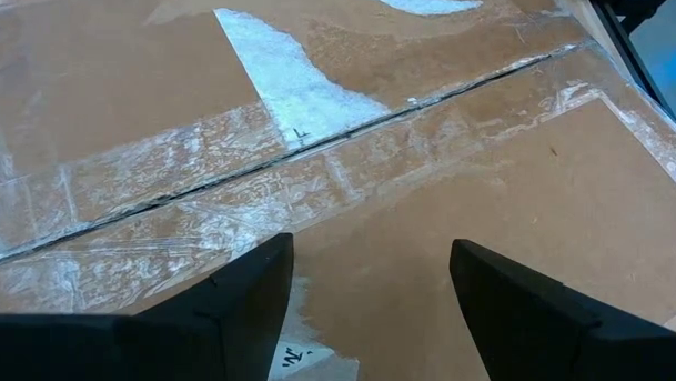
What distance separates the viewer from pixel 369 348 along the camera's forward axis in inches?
4.54

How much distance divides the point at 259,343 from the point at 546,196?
0.366 feet

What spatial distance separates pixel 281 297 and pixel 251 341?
0.069 ft

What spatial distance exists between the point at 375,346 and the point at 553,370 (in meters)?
0.062

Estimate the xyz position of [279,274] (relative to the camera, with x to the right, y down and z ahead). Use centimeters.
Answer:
(-1.5, 2.1, 9.0)

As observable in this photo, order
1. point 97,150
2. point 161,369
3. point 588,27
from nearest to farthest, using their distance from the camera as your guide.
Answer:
1. point 161,369
2. point 97,150
3. point 588,27

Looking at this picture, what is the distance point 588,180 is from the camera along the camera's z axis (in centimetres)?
13.4

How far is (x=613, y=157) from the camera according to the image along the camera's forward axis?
0.140 metres

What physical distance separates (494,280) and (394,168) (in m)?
0.071

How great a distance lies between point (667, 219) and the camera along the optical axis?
148 mm

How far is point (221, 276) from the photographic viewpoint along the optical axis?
77 millimetres

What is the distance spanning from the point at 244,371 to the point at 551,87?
6.26 inches

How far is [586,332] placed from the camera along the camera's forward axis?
0.183 ft

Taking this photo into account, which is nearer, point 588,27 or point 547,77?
point 547,77

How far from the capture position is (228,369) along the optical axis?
0.203 ft

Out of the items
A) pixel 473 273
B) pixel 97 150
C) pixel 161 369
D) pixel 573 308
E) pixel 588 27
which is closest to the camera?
pixel 161 369

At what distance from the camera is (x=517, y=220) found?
0.140 m

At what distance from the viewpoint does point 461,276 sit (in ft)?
0.317

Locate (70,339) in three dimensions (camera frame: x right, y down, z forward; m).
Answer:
(-0.026, 0.015, 0.035)

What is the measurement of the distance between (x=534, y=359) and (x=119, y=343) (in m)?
0.069

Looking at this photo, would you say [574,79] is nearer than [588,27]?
Yes

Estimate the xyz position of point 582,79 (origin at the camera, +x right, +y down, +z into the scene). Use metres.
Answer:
(0.108, -0.049, 0.157)

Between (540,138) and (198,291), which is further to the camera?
(540,138)
